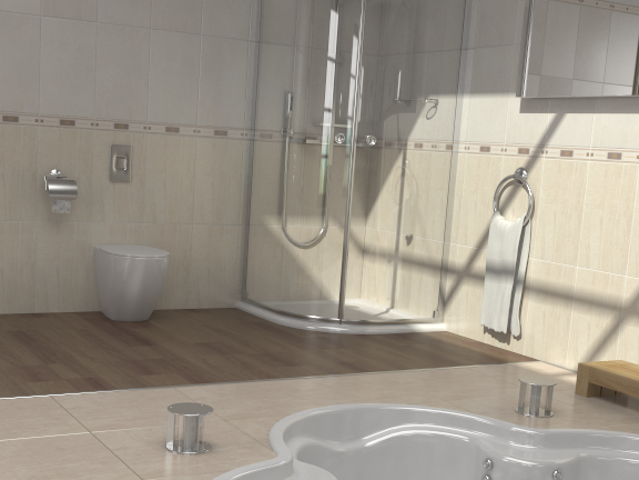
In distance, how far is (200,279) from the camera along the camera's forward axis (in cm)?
581

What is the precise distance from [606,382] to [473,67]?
2.06 m

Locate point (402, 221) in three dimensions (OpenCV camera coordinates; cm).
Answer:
(45, -10, 544)

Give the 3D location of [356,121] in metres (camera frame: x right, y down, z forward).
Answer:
(0.19, -0.62, 5.28)

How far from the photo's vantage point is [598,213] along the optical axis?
15.4 feet

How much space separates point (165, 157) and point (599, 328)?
8.37 ft

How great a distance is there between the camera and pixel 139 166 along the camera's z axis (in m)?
5.54

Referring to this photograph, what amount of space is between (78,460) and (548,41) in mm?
3116

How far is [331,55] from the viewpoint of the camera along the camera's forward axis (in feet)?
17.3

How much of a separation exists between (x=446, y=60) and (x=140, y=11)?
169 cm

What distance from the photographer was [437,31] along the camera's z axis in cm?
541

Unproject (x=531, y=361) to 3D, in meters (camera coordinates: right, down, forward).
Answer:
(1.06, 0.61, 4.93)

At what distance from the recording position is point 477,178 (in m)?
5.43

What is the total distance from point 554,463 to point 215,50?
3.25 meters

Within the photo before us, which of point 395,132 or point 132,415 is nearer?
point 132,415

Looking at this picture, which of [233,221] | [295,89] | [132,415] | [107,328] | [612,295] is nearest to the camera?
[132,415]

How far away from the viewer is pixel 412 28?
210 inches

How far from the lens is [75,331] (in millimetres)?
4905

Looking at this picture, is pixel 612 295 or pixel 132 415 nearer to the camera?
pixel 132 415

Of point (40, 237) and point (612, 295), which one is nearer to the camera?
point (612, 295)

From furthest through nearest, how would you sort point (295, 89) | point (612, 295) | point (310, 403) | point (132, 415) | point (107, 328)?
point (295, 89) → point (107, 328) → point (612, 295) → point (310, 403) → point (132, 415)

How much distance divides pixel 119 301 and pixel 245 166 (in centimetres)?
121

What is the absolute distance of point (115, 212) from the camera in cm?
550
